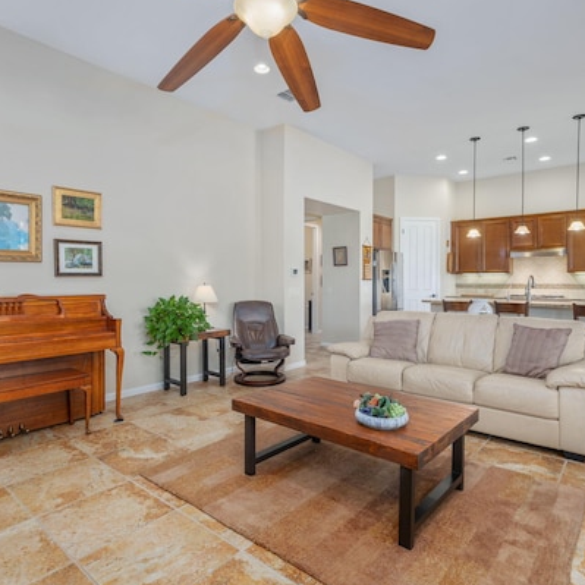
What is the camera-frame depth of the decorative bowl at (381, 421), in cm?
213.7
